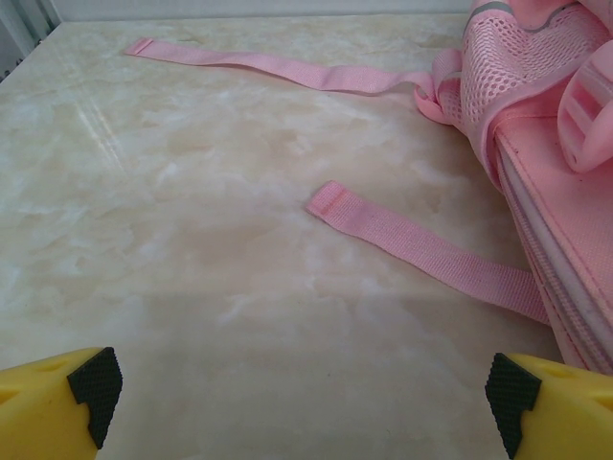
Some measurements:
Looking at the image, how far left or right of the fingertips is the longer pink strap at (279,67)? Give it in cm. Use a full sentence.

To line the gripper up with the longer pink strap at (279,67), it needs to move 2.0 centimeters to the left.

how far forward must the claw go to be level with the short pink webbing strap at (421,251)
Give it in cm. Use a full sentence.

Projected onto the approach axis, the distance from the fingertips to the short pink webbing strap at (421,251) comes to 9.4 centimeters.

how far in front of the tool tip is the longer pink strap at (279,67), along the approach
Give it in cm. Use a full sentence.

Along the tool axis, the longer pink strap at (279,67) sits beyond the tool tip by 25.7 centimeters.

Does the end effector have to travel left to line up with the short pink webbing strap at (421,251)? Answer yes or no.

no

